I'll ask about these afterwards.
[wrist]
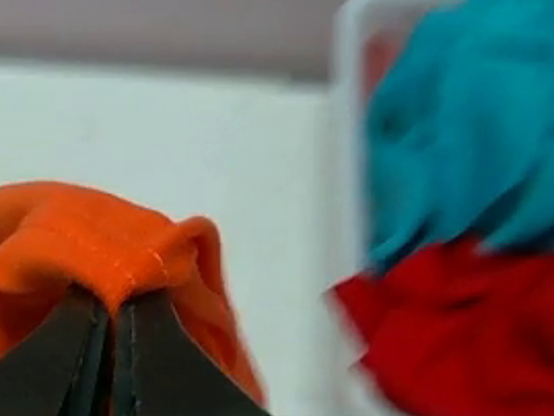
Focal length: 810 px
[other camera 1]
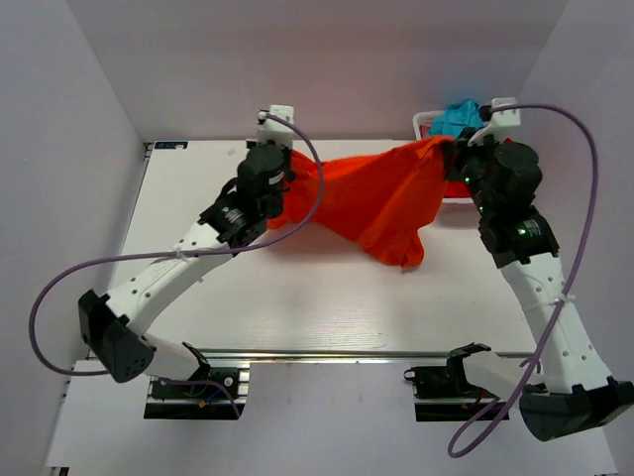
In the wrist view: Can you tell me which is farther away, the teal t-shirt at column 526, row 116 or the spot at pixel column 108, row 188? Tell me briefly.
The spot at pixel column 108, row 188, it's more distant.
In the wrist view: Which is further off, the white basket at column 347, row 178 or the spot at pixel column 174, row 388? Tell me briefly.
That would be the white basket at column 347, row 178.
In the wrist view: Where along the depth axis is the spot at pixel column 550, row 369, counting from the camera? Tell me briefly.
442 mm from the camera.
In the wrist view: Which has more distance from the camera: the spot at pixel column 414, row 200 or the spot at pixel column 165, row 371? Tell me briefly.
Farther: the spot at pixel column 414, row 200
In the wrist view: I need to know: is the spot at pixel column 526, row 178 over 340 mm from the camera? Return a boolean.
true
